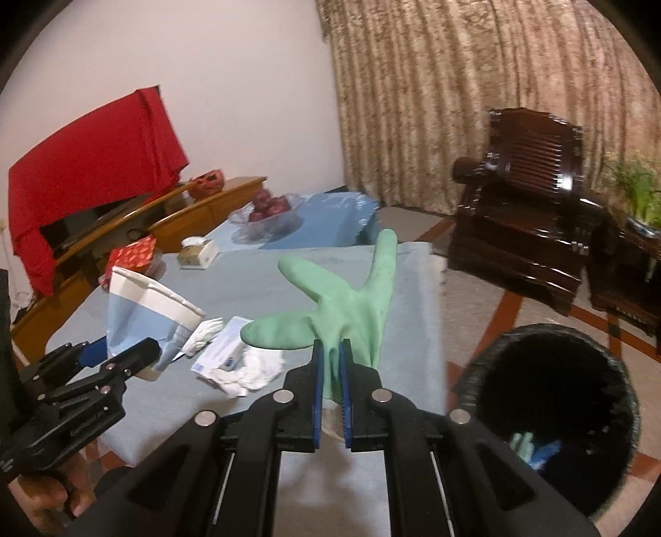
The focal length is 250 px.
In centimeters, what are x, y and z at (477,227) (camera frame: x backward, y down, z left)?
(-115.8, -28.4, -77.1)

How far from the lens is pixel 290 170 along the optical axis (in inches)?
86.04

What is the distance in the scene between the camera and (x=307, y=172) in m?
2.32

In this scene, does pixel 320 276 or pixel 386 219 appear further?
pixel 386 219

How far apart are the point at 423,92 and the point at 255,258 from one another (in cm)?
205.7

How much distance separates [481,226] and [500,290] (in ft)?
1.19

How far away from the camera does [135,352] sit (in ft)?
0.45

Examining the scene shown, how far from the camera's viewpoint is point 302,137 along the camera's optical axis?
2.13m

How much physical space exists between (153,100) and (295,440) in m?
1.71

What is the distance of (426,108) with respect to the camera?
1.69m

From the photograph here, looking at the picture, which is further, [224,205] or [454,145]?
[454,145]

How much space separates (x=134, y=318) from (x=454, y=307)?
4.037 ft

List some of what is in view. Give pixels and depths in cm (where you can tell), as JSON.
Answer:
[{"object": "bin", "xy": [550, 429]}, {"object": "green rubber glove", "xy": [343, 305], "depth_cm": 14.6}, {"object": "dark wooden chair", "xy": [525, 198], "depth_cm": 125.3}, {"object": "white packet", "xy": [223, 351], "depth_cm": 37.5}, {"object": "white crumpled tissue", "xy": [252, 367], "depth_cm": 36.0}]

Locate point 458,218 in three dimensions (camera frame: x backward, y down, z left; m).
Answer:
(-1.226, -0.342, -0.692)

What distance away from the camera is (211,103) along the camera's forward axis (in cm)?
143.2

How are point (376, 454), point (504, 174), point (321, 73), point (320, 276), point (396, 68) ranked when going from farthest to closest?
point (321, 73), point (396, 68), point (504, 174), point (376, 454), point (320, 276)

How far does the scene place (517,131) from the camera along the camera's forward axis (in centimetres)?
113.8

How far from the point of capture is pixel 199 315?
200 millimetres
